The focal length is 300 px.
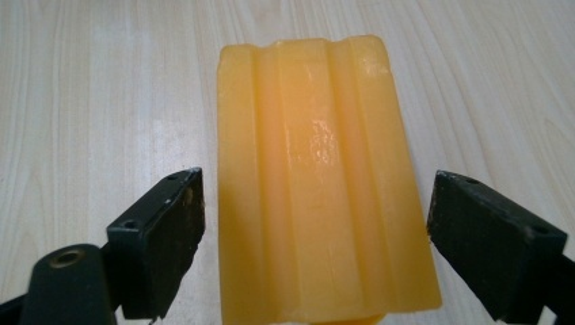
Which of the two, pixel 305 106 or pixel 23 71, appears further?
pixel 23 71

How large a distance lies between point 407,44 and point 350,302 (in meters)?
0.201

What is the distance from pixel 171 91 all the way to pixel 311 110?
0.143 metres

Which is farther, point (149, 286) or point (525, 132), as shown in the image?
point (525, 132)

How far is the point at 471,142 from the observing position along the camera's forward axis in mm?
199

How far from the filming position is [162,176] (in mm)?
197

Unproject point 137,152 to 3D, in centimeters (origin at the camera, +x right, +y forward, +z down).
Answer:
(-10.3, 20.3, -0.7)

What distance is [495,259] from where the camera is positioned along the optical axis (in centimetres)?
6.9

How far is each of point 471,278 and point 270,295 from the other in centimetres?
5.9

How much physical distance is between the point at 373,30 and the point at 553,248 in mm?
207

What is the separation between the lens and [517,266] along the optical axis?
63 millimetres

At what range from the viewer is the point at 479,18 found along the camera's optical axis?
9.03 inches

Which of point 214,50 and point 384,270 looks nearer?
point 384,270

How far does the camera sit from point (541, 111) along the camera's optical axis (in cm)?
20.5

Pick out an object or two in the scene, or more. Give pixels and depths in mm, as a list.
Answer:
- yellow toy (322, 183): 106 mm

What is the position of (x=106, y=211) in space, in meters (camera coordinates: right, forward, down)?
(-0.117, 0.191, 0.032)

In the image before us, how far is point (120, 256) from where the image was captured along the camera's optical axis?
0.064 meters

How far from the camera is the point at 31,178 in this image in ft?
0.650
